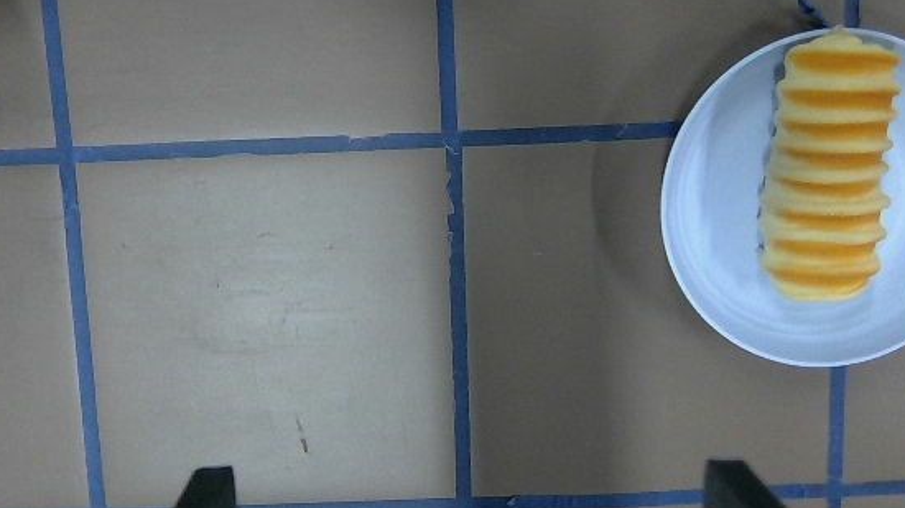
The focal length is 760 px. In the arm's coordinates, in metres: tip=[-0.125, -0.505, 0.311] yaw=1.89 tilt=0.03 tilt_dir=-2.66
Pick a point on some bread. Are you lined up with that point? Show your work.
Bread: at (823, 201)
Spot straight below the gripper: (432, 253)
Offset right in the picture ≈ 0.219 m
Offset up in the picture ≈ 0.033 m
Picture right, in the arm's axes = (cos(yaw), sin(yaw)) = (cos(1.89), sin(1.89)) = (-0.314, 0.949)
Picture up, in the arm's axes = (-sin(yaw), cos(yaw)) = (-0.949, -0.314)
Move = offset right × picture right + offset up × picture up = 0.219 × (-0.314, 0.949) + 0.033 × (-0.949, -0.314) = (-0.100, 0.197) m
New position = tip + move = (-0.125, -0.505) + (-0.100, 0.197) = (-0.225, -0.308) m
Length of the move = √((-0.100)² + 0.197²) = 0.221 m
Lined up (within 0.02 m)? 0.221 ≥ 0.02, so no
